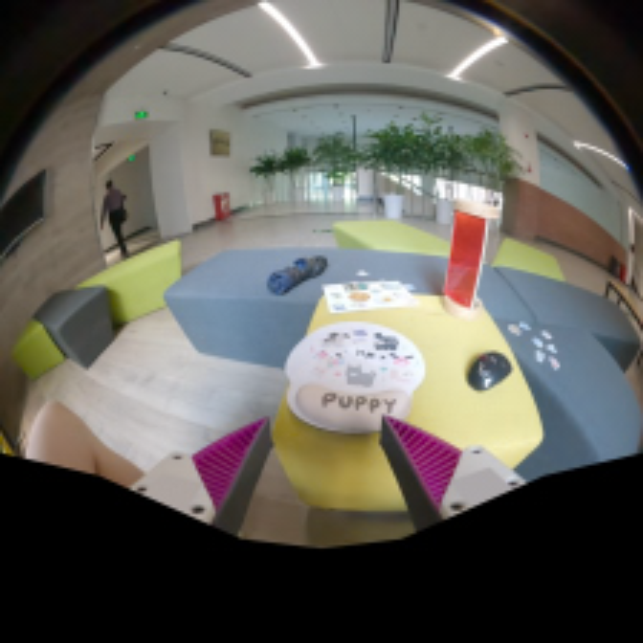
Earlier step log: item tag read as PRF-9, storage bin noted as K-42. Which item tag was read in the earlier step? PRF-9
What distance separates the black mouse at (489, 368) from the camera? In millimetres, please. roughly 324 mm
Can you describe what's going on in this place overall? This looks like a bright indoor lobby with colourful angular seating, leafy potted plants and ceiling strip lights. A gripper with purple ridged pads reaches toward some small items set out on the seats, while someone walks by in the background.
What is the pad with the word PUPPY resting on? The yellow angular seat or table
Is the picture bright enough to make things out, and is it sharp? Bright, but a bit soft
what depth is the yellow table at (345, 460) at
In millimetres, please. roughly 301 mm
